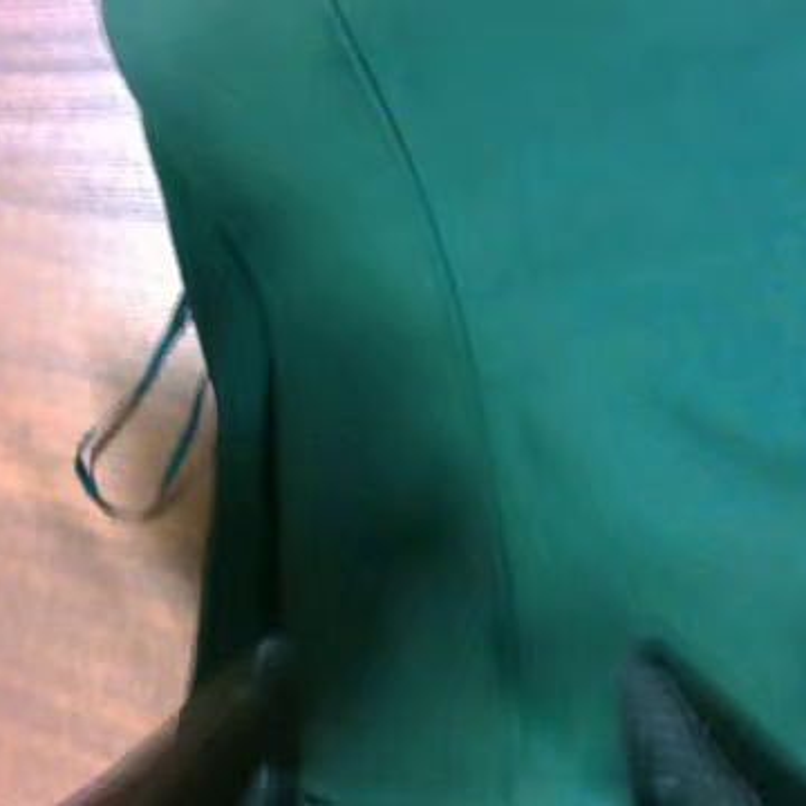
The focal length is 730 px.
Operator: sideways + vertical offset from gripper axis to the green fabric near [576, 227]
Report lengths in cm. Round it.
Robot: right 2; up 4
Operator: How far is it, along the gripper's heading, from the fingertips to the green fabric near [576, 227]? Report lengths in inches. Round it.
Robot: 4
